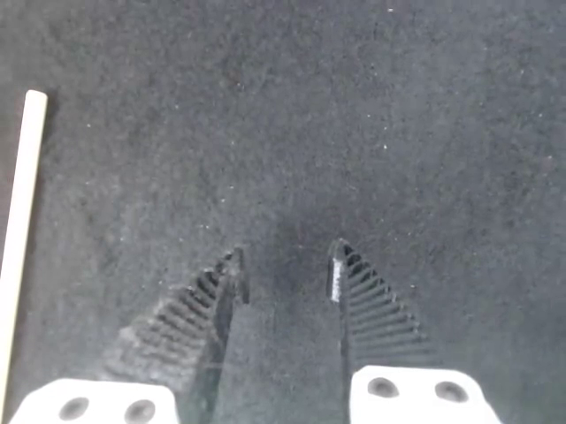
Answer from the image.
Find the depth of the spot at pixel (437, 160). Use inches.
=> 5.2 inches.
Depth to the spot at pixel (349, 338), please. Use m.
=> 0.092 metres.
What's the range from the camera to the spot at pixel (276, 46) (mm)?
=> 132 millimetres.
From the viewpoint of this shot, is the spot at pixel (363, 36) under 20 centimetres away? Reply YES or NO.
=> YES.
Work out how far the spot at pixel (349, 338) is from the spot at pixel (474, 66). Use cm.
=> 9.7 centimetres.
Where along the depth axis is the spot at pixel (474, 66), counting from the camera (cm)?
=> 13.0 centimetres.
